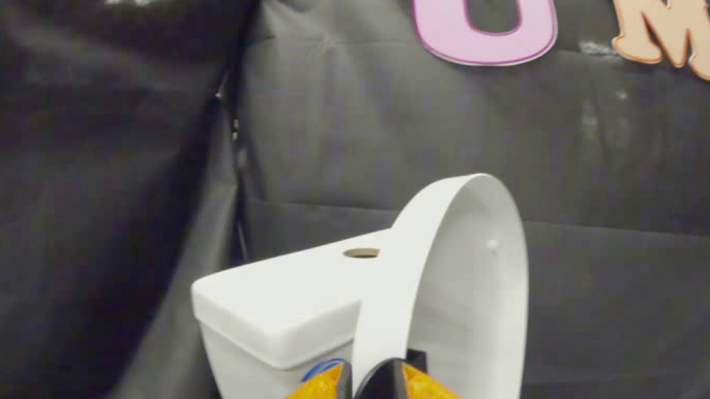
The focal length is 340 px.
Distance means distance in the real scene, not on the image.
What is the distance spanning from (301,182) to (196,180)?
0.20m

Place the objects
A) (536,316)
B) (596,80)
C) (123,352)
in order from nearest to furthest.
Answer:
(123,352)
(596,80)
(536,316)

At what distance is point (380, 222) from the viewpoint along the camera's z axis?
65.1 centimetres

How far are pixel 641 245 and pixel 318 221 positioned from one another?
651mm

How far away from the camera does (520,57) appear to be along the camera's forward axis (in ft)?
1.73

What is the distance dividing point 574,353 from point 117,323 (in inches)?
32.73

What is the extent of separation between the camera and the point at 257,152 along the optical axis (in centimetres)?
68.3

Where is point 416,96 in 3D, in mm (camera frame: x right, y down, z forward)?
(111, -223, 613)

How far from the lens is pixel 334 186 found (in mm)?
663

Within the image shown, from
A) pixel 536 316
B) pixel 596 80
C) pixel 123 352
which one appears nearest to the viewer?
pixel 123 352

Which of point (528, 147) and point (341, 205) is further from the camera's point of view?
point (341, 205)

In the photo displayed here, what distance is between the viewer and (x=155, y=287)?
45.8cm

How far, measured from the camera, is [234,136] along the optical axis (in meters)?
0.68

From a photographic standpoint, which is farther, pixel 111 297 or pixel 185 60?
pixel 185 60

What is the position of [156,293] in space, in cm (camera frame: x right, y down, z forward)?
(-31.5, 15.8, 45.6)

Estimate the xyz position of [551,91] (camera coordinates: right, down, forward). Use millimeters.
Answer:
(348, -237, 524)

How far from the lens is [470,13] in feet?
1.79

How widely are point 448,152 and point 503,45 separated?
0.26 meters

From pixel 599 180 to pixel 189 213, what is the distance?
739 mm

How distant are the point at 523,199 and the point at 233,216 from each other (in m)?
0.55

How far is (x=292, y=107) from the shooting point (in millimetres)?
659

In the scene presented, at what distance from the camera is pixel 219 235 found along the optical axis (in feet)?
1.98

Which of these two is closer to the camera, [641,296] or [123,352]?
[123,352]
